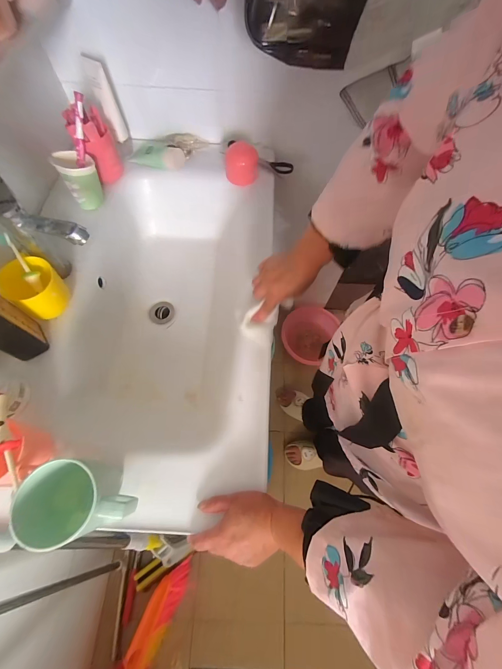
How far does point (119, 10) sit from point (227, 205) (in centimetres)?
36.0

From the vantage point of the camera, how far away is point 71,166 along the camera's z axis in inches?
21.36

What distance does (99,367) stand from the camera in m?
0.53

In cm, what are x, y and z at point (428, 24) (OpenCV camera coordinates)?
(24.1, -42.1, 37.1)

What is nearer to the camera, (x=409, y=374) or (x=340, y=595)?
(x=409, y=374)

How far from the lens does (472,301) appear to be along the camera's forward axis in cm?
15.1

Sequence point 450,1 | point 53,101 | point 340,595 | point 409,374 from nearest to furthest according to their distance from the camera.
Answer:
point 409,374, point 340,595, point 450,1, point 53,101

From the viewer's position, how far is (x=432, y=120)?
23.8 centimetres

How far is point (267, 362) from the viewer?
1.546 feet

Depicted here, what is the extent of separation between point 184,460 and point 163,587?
791mm

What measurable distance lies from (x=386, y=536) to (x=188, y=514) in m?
0.25

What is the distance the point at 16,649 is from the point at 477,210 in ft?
3.54

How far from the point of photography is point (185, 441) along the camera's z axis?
0.43m

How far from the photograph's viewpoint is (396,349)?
0.20m

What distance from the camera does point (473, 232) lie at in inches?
6.31

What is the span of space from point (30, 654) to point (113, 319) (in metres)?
0.79

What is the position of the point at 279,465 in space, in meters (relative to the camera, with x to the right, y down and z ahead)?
(0.111, 0.516, 1.072)

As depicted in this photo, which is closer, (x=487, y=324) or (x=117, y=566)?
(x=487, y=324)

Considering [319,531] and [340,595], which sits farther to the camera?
[319,531]

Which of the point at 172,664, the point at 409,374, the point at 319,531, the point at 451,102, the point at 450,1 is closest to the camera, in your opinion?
the point at 409,374

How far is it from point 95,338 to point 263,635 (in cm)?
114.5

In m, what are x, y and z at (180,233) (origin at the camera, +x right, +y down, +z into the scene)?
(-0.188, -0.268, 0.727)

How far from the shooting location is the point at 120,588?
902 millimetres
